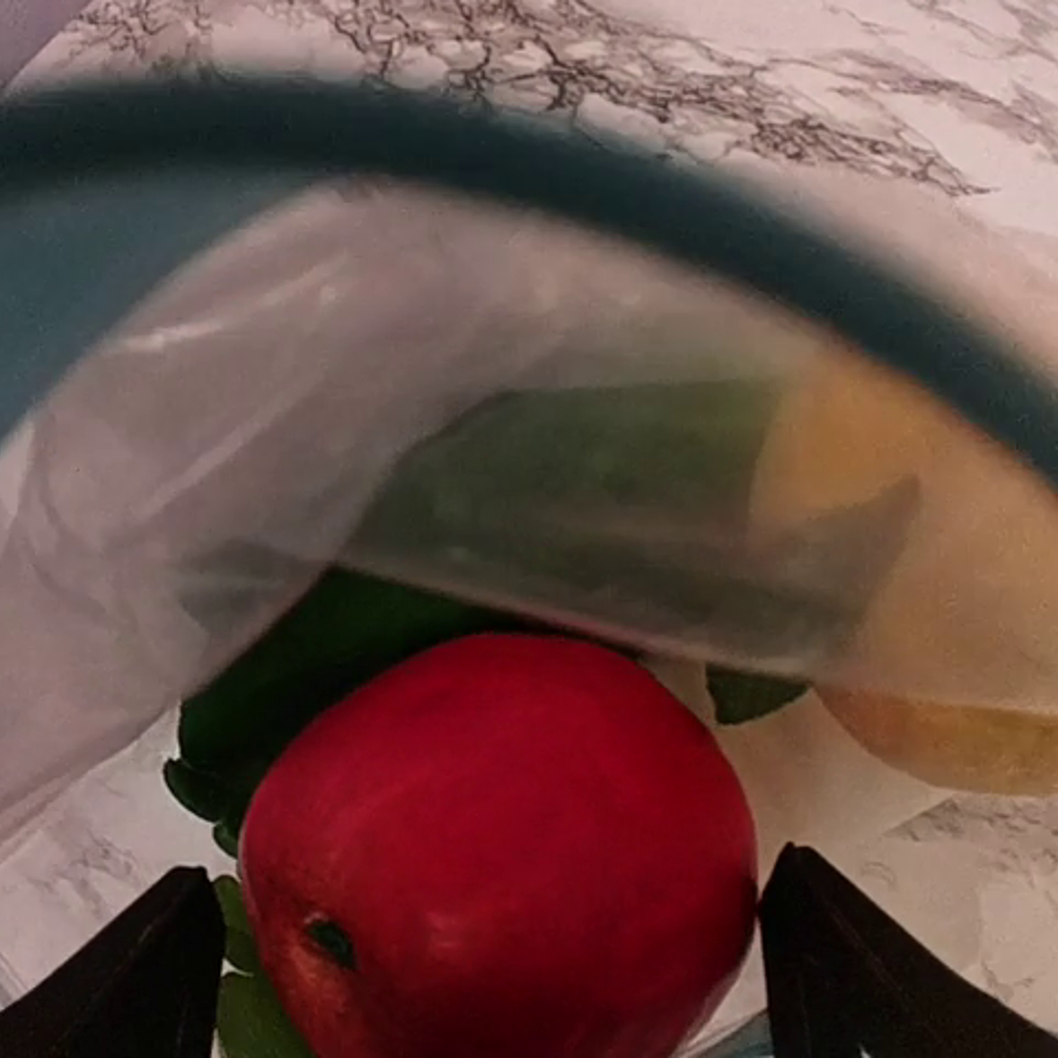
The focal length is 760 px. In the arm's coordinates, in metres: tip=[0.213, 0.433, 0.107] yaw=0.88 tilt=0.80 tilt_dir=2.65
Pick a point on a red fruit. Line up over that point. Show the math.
Red fruit: pixel (497, 858)
Spot straight below the gripper: (494, 903)
Gap right in the image ≈ 0.004 m
Gap up in the image ≈ 0.008 m
Image right, in the arm's axes = (cos(yaw), sin(yaw)) = (cos(0.88), sin(0.88)) = (0.637, 0.771)
Image up, in the arm's axes = (-sin(yaw), cos(yaw)) = (-0.771, 0.637)
Move = gap right × image right + gap up × image up = 0.004 × (0.637, 0.771) + 0.008 × (-0.771, 0.637) = (-0.004, 0.008) m
New position = tip + move = (0.213, 0.433) + (-0.004, 0.008) = (0.209, 0.441) m
Length of the move = √((-0.004)² + 0.008²) = 0.009 m
Already lined up (within 0.02 m)? 0.009 < 0.02, so yes
